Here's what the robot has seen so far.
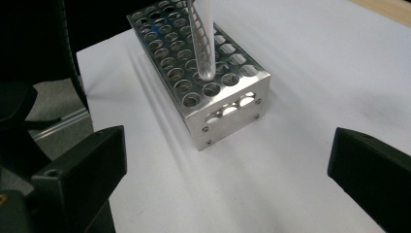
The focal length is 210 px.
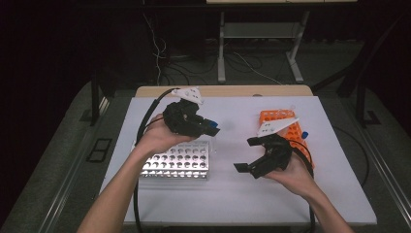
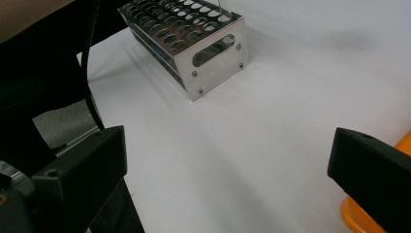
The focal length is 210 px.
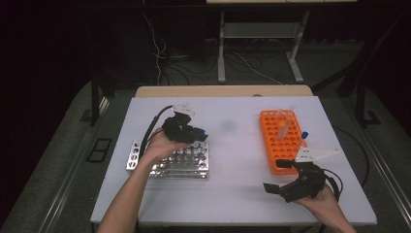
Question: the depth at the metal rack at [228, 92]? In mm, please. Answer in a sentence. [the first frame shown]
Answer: The metal rack at [228, 92] is at a depth of 216 millimetres.

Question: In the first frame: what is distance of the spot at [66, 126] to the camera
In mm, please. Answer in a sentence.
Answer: The spot at [66, 126] has a depth from the camera of 1244 millimetres.

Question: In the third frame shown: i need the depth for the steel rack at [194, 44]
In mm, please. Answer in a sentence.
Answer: The depth of the steel rack at [194, 44] is 240 millimetres.

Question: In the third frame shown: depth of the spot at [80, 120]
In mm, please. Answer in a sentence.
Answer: The estimated depth of the spot at [80, 120] from the camera is 1435 millimetres.

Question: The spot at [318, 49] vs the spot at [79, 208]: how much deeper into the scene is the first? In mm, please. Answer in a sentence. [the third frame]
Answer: From the camera, the spot at [318, 49] is more distant than the spot at [79, 208] by 228 millimetres.

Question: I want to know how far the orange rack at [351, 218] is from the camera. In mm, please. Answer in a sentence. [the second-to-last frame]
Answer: The camera is separated from the orange rack at [351, 218] by 138 millimetres.

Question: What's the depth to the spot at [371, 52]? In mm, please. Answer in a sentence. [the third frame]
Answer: The z-distance from the camera to the spot at [371, 52] is 262 millimetres.

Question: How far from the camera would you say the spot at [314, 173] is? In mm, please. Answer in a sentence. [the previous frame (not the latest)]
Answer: The depth of the spot at [314, 173] is 191 millimetres.

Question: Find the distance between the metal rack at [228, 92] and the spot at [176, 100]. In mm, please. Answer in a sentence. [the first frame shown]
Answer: The metal rack at [228, 92] and the spot at [176, 100] are 54 millimetres apart.

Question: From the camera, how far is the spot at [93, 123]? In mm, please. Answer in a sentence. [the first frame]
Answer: The estimated depth of the spot at [93, 123] from the camera is 320 millimetres.

